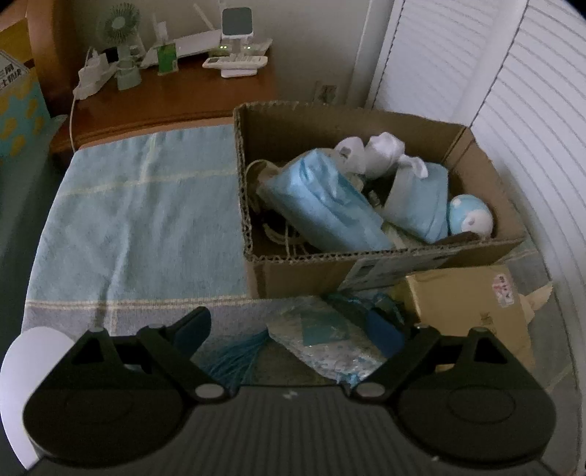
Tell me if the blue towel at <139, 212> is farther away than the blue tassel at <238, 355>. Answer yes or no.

yes

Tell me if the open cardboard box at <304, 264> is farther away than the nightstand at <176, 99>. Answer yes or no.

no

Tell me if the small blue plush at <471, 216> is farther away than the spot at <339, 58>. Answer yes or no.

no

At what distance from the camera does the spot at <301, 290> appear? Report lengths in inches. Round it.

7 in

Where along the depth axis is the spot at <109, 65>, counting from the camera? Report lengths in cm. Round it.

45 cm

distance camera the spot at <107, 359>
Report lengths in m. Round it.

0.06 m

